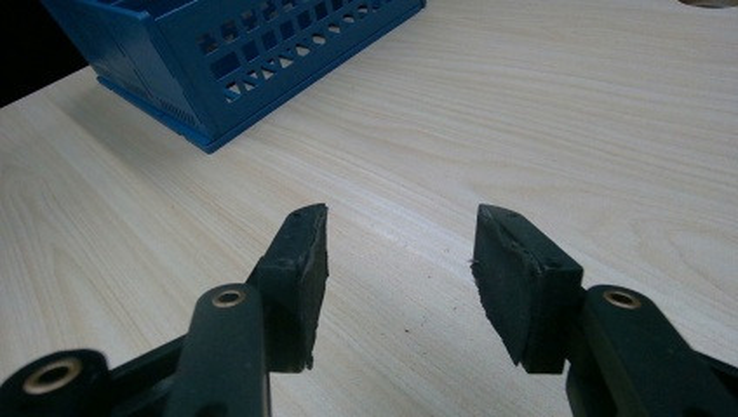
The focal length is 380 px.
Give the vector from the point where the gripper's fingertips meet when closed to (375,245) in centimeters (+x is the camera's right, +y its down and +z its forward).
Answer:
(-0.5, 1.2, 7.8)

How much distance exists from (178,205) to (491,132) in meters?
0.20

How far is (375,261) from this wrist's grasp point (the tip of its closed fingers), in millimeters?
74

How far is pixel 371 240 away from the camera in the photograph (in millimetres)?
193

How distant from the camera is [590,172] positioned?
196 millimetres

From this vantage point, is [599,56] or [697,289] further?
[599,56]

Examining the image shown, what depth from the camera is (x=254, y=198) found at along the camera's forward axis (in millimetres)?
230

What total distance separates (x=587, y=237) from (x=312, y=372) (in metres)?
0.13

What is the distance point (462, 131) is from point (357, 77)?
115mm

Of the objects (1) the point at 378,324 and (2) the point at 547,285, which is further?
(1) the point at 378,324

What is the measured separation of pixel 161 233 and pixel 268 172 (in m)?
0.07

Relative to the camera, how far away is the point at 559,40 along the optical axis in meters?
0.29

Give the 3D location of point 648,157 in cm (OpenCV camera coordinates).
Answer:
(14.6, -2.7, 19.6)

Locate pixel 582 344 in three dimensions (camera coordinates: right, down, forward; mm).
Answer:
(39, 25, 68)

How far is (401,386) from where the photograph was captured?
0.468 feet

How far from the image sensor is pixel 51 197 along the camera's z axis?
273mm

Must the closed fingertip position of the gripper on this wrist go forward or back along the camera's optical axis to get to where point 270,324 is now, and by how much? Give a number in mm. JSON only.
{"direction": "back", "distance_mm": 39}

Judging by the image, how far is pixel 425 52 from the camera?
0.32 m

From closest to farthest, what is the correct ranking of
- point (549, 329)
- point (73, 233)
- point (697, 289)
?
point (549, 329) → point (697, 289) → point (73, 233)

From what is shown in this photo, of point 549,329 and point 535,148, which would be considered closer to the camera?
point 549,329

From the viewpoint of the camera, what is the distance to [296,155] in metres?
0.25

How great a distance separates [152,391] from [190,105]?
0.759 feet

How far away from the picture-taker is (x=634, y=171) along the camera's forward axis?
19.2 cm

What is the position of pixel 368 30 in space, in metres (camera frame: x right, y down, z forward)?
(0.000, -0.161, 0.342)

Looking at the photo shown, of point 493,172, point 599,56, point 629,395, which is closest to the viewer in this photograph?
point 629,395

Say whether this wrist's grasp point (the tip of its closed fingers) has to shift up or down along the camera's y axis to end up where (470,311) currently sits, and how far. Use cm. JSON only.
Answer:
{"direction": "down", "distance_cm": 3.7}

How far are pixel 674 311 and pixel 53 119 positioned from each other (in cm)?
49.1
